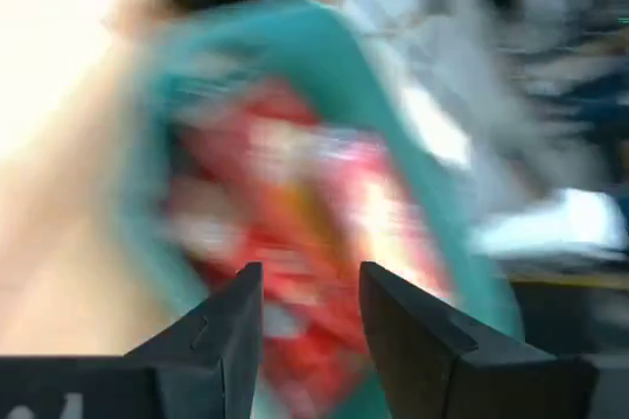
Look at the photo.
hand lateral shift for the blurred bags located at (294, 209): 0.3 cm left
end effector to the blurred bags located at (294, 209) axial: 9.2 cm
